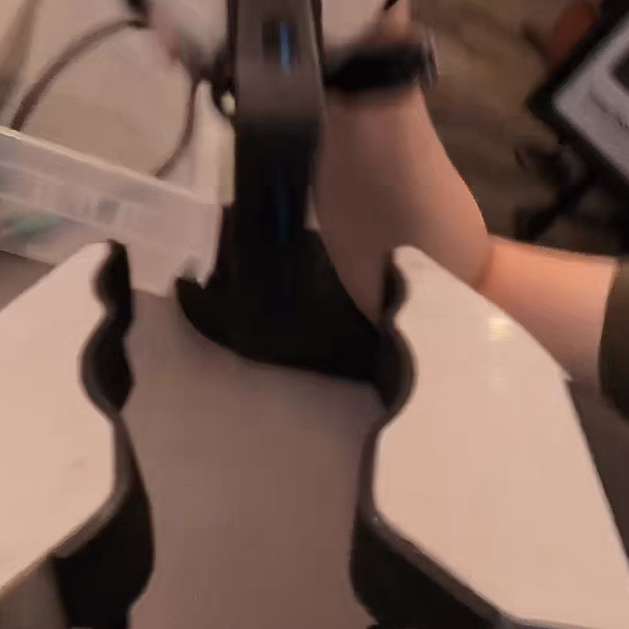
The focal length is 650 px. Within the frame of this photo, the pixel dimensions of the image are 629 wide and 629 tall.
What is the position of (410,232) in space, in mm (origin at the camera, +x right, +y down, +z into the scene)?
(55, -50, 391)

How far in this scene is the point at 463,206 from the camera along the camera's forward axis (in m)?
0.40

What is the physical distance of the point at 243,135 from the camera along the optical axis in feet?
0.32

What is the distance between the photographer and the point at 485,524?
0.243 feet

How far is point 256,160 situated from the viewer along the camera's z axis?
9.9cm

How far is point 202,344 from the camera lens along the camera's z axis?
0.42 meters

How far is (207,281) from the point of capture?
427 mm

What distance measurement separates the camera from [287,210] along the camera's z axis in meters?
0.11

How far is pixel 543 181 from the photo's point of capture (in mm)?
2449

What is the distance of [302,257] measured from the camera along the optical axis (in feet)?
0.37
